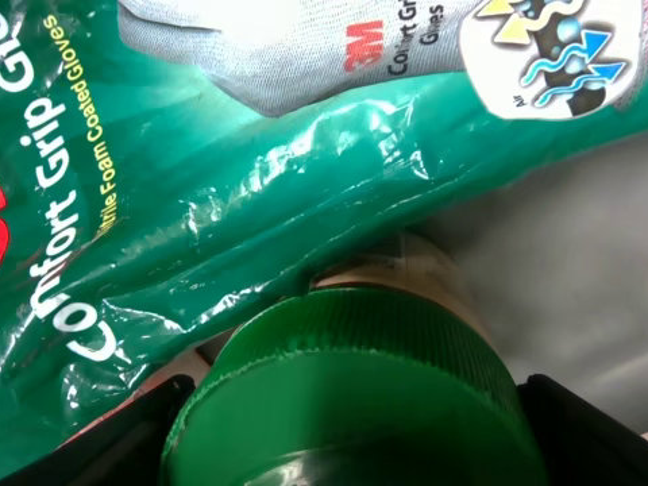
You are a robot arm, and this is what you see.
The spot at x=424, y=382 — depth?
a. 0.8 cm
b. 1.6 cm
c. 3.1 cm
d. 6.1 cm
d
Is the spot at x=290, y=188 set back farther from the camera than the spot at x=558, y=228?
a. Yes
b. No
b
Next, the distance between the spot at x=444, y=389 and the spot at x=288, y=454.
a. 2.5 cm
b. 5.0 cm
a
What is the direct line distance between the spot at x=558, y=228 and the spot at x=290, y=188?
a. 6.1 cm
b. 4.0 cm
c. 14.4 cm
d. 9.4 cm
d
